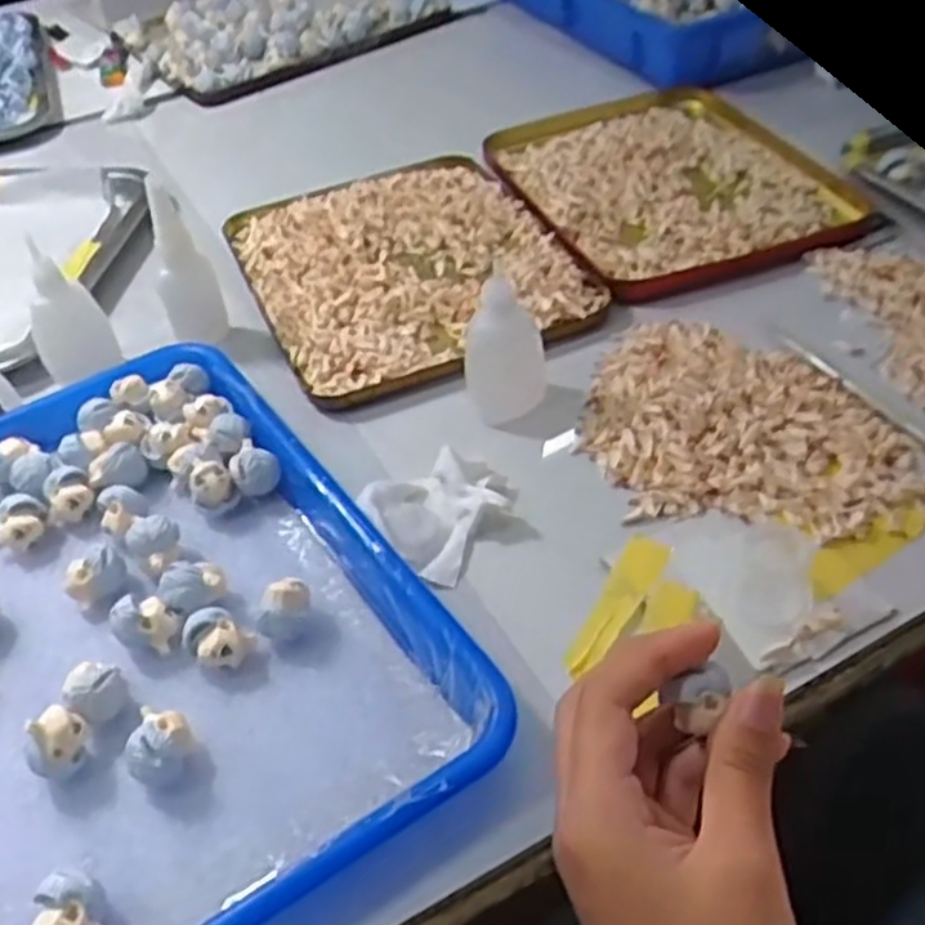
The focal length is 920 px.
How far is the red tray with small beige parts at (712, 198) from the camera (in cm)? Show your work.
Opposite edges: (484, 141), (879, 221)
Real size ≈ 29.8 cm
Apparent size = √((879 − 484)² + (221 − 141)²) = 403 px
Depth = focal length × real size ÷ apparent size = 920 × 29.8 ÷ 403 = 68.0 cm
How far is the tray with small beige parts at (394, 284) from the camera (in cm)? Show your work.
Opposite edges: (224, 226), (609, 303)
Real size ≈ 26.7 cm
Apparent size = √((609 − 224)² + (303 − 226)²) = 393 px
Depth = focal length × real size ÷ apparent size = 920 × 26.7 ÷ 393 = 62.5 cm
